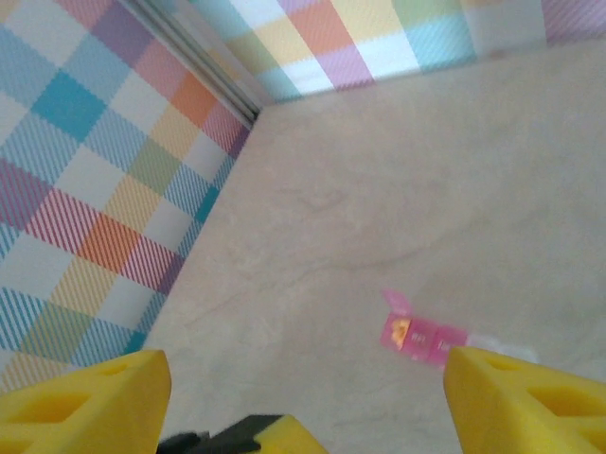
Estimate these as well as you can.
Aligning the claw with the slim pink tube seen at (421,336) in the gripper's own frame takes 12 cm right and 20 cm down.
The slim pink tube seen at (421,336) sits 32 cm from the gripper's fingertips.
